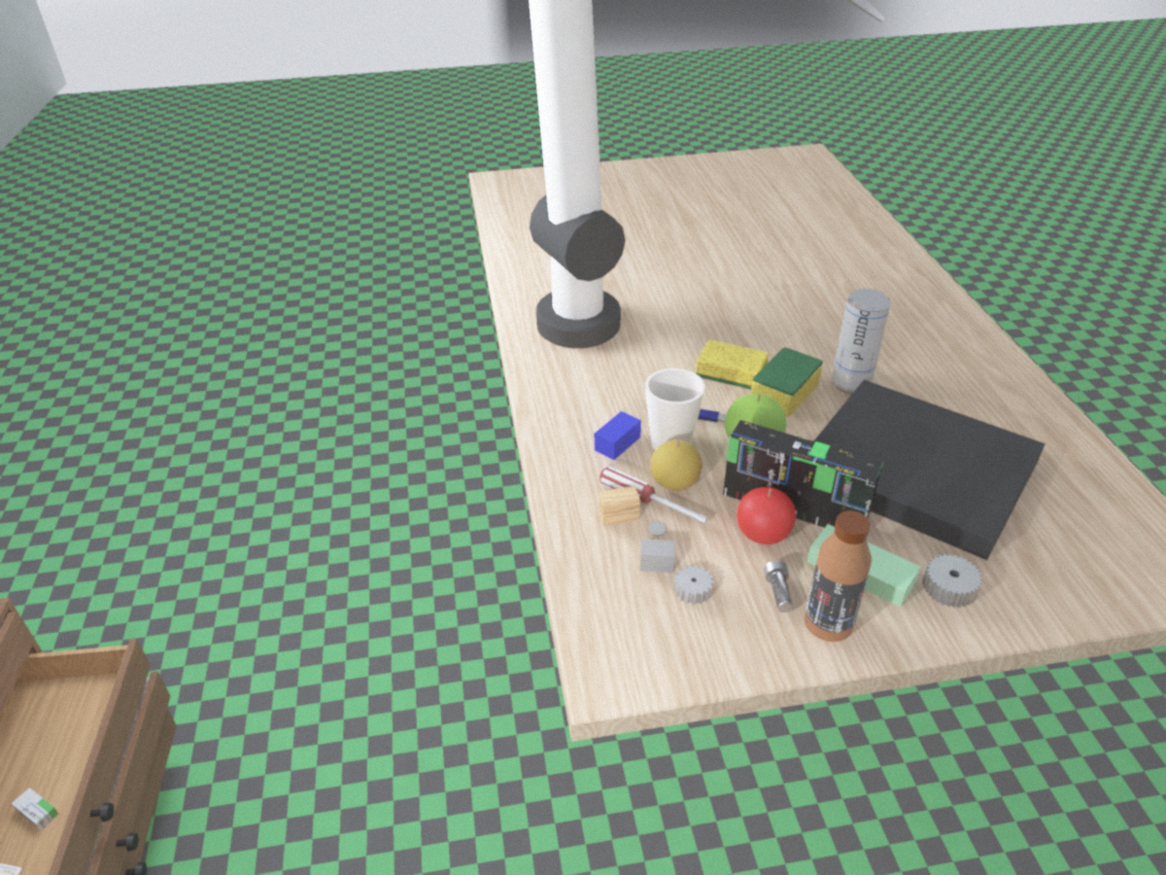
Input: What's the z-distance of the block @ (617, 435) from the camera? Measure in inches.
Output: The block @ (617, 435) lies at roughly 43.4 inches from the camera.
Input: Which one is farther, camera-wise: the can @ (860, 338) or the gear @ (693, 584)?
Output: Measured from the camera, the farther of the can @ (860, 338) and the gear @ (693, 584) is the can.
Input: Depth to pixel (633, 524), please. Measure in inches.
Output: From where the picture was taken, pixel (633, 524) is about 40.4 inches away.
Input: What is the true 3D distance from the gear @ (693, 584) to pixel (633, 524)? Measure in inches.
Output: The Euclidean distance from the gear @ (693, 584) to pixel (633, 524) measures 4.7 inches.
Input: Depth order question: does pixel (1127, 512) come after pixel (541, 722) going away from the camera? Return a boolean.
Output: False
